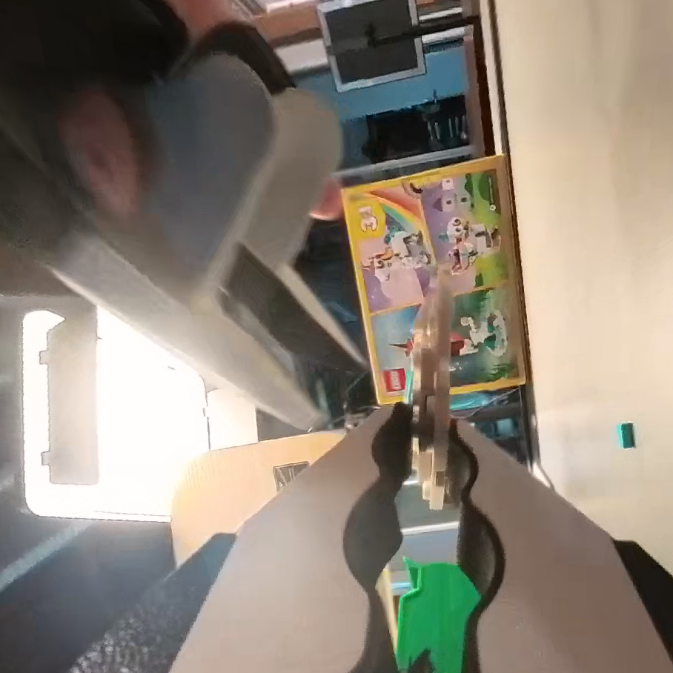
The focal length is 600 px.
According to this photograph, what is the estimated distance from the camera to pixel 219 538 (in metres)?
0.094

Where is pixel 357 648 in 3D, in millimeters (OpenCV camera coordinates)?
(2, 39, 69)

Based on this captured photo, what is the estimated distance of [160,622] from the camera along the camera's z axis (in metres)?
0.077

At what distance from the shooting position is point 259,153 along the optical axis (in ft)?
0.467

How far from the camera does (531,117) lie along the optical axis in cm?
34.9

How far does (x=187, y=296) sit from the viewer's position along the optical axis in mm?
146

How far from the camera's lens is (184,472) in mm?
608

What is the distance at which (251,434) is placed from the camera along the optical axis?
834mm

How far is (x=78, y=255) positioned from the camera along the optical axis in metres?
0.144

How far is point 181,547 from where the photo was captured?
1.963 feet
